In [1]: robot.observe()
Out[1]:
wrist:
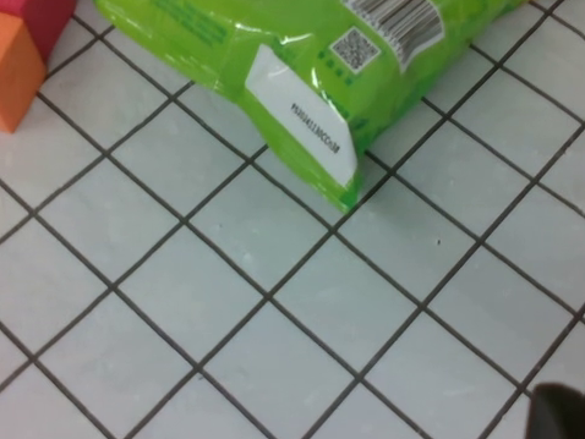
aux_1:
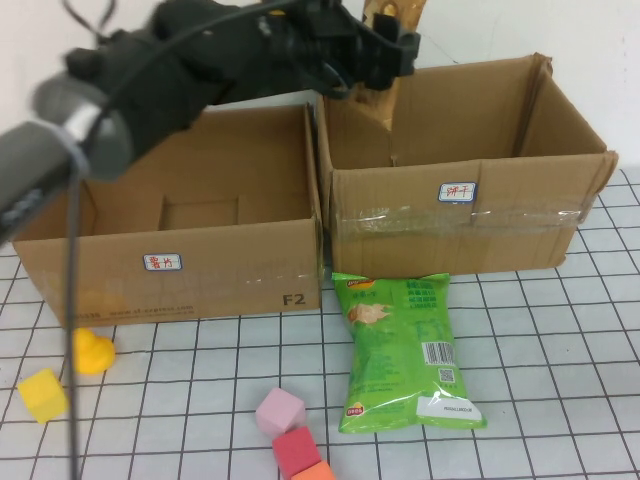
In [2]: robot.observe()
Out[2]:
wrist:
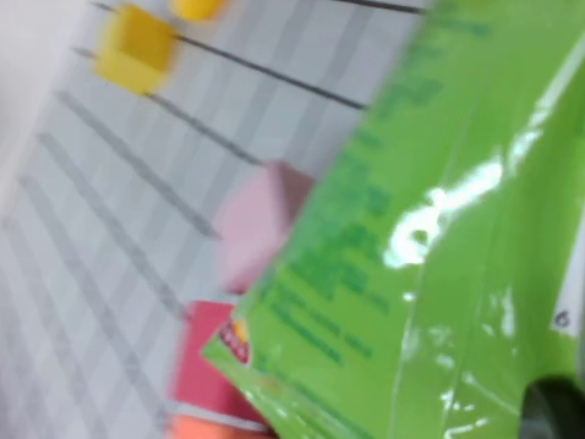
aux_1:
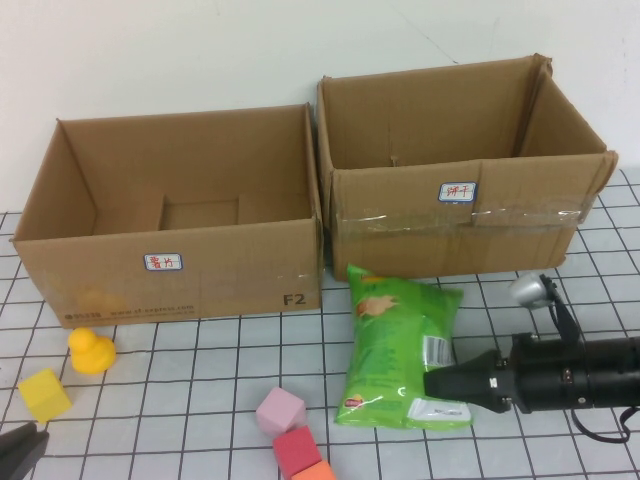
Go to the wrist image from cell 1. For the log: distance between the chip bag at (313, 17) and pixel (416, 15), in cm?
3.8 cm or so.
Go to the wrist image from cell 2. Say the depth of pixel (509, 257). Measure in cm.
I'd say 11.2 cm.
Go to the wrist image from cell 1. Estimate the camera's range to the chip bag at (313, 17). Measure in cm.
Approximately 26.6 cm.
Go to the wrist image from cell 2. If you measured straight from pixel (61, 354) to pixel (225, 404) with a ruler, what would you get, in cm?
approx 25.7 cm
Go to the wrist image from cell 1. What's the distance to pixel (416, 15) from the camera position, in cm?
27.2 cm, roughly.
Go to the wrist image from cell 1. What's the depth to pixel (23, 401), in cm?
26.5 cm.
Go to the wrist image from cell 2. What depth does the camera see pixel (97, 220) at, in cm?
Depth: 45.3 cm.
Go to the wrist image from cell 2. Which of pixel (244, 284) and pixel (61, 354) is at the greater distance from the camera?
Pixel (61, 354) is the more distant one.
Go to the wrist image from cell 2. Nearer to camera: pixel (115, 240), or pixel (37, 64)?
Pixel (115, 240) is closest.
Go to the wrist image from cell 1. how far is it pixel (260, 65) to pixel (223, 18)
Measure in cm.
roughly 2.1 cm
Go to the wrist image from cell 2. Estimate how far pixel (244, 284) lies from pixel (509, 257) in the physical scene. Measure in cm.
Somewhere around 13.9 cm.
